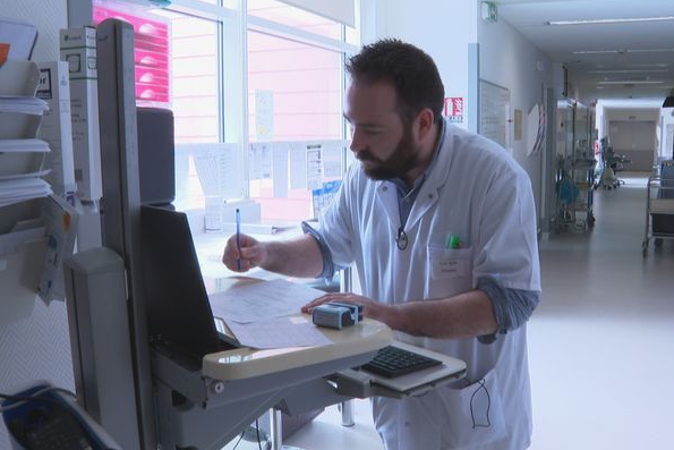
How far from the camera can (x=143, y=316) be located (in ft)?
3.90

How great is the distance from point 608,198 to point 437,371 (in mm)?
15202

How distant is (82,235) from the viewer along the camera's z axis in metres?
1.78

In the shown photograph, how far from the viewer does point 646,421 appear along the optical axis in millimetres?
3451

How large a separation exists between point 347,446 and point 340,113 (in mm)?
3034

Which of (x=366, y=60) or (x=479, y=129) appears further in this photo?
(x=479, y=129)

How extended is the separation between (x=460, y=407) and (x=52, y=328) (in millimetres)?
1052

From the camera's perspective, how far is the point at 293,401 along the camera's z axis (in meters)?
1.27

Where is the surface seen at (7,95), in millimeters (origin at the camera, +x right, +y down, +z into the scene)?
(-671, -263, 1404)

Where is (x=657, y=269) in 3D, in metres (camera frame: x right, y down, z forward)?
(3.29, 0.45, 7.08)

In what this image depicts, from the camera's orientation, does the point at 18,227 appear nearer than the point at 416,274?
Yes

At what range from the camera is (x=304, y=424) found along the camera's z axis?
11.2 feet

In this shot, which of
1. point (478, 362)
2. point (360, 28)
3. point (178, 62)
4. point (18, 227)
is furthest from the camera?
point (360, 28)

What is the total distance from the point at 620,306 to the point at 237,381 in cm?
516

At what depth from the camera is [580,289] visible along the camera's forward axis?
617 cm

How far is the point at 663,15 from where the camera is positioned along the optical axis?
6562 mm

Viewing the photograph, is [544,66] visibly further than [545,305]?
Yes

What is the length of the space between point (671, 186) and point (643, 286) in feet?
8.14

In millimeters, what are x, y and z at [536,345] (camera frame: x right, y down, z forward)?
(1338, 806, 4628)

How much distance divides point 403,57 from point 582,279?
215 inches

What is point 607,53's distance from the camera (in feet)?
31.3

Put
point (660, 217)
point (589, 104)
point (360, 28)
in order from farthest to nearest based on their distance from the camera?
point (589, 104) > point (660, 217) > point (360, 28)

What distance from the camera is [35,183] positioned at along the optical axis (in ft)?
4.81
